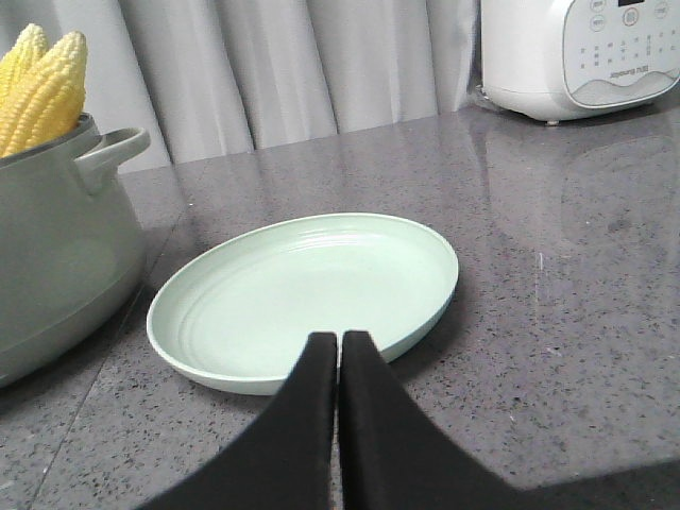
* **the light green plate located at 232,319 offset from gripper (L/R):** 2.7 inches to the left.
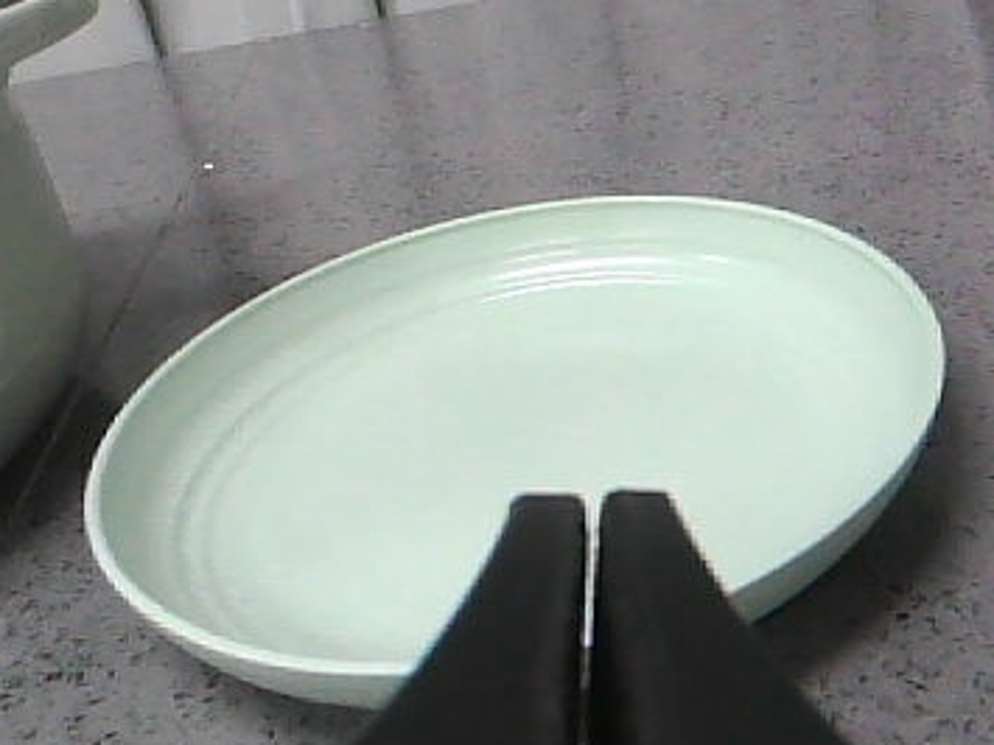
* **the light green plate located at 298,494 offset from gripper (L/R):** 2.7 inches to the left.
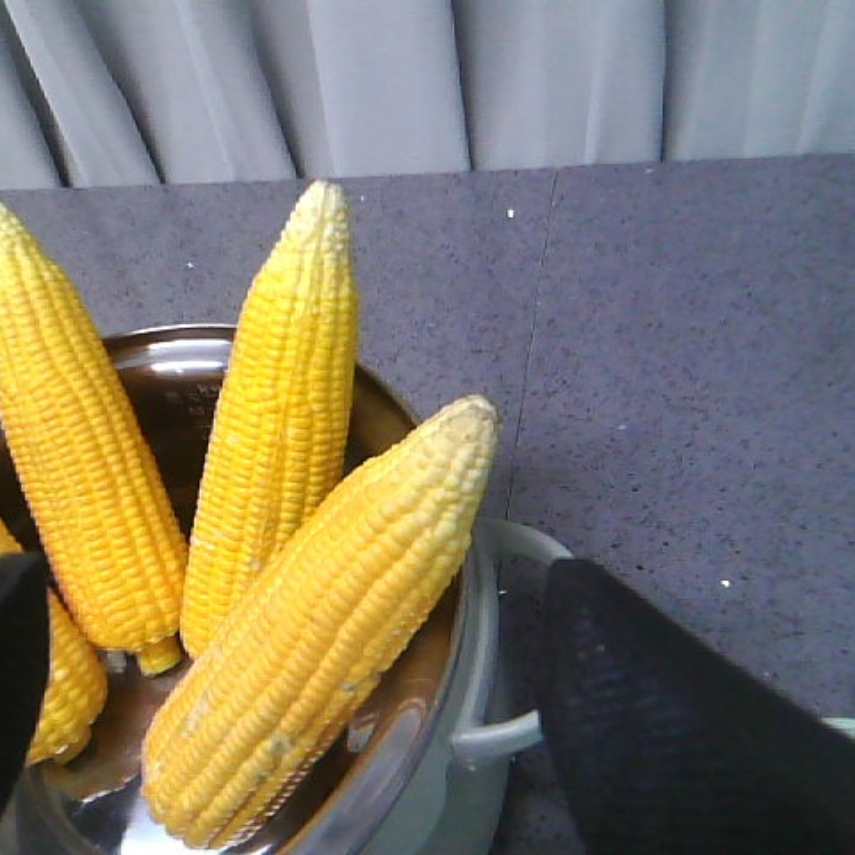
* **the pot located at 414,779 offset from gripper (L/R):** 1.3 inches to the right.
